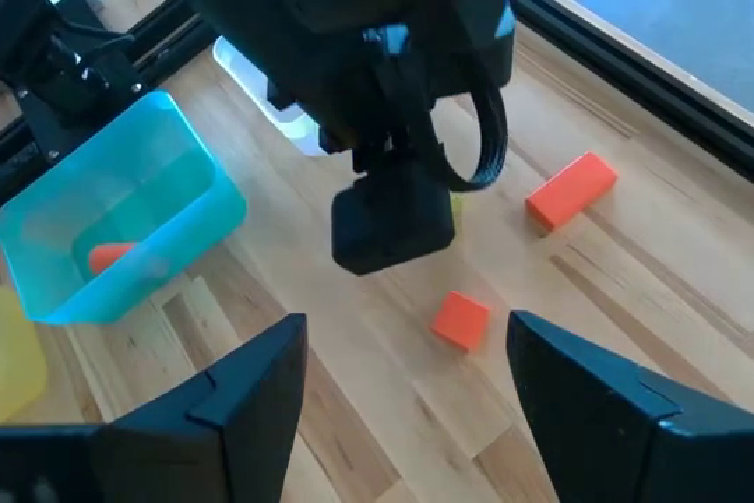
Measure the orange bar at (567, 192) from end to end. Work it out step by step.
Actual span ≈ 6.5 cm
Opposite edges: (535, 218), (606, 164)
Span in pixels = sqrt((606 - 535)^2 + (218 - 164)^2) = 89 px
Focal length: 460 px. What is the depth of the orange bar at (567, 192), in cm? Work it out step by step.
Distance = focal length * actual span / span in pixels = 460 * 6.5 / 89 = 33.6 cm
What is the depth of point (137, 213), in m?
0.43
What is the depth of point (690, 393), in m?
0.07
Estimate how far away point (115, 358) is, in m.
0.39
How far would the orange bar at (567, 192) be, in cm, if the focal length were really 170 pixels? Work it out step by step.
Distance = focal length * actual span / span in pixels = 170 * 6.5 / 89 = 12.4 cm
